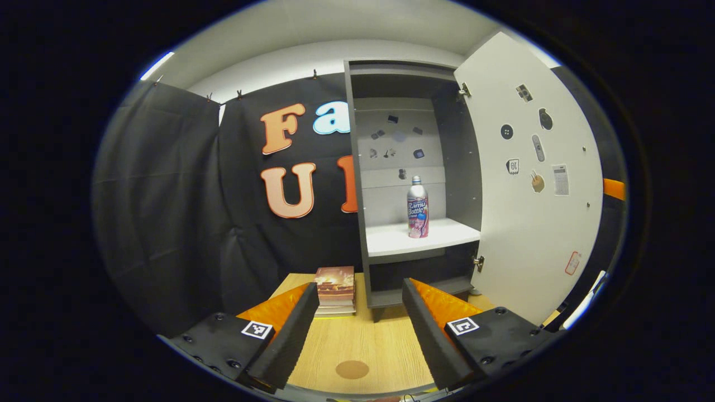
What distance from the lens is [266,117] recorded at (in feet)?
3.026

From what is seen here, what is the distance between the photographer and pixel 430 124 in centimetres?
69.5

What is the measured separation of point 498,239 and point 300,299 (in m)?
0.473

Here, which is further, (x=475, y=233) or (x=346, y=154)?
(x=346, y=154)

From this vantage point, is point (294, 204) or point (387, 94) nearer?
point (387, 94)

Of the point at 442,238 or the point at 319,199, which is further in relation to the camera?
the point at 319,199

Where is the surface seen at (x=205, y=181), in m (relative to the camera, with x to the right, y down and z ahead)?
(-0.892, -0.148, 0.761)

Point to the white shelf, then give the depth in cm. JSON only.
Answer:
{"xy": [391, 240], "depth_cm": 51.8}

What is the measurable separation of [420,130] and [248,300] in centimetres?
146.0

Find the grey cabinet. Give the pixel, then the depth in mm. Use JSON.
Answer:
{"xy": [357, 167], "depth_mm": 407}

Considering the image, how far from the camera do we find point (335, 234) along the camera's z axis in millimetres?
964

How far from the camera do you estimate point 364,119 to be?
27.77 inches

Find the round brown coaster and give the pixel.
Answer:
[352,369]

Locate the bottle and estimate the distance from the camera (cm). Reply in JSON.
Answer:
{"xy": [417, 207], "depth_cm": 49.0}

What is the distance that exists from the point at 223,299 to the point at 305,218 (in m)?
0.785

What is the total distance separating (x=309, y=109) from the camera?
920 millimetres

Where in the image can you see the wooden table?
(357, 340)

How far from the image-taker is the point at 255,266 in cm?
95.7

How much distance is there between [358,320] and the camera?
527 millimetres

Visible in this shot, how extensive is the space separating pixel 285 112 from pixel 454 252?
1246 millimetres

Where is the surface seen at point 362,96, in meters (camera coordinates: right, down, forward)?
(0.023, -0.535, 0.654)

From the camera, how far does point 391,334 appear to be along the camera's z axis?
0.430m
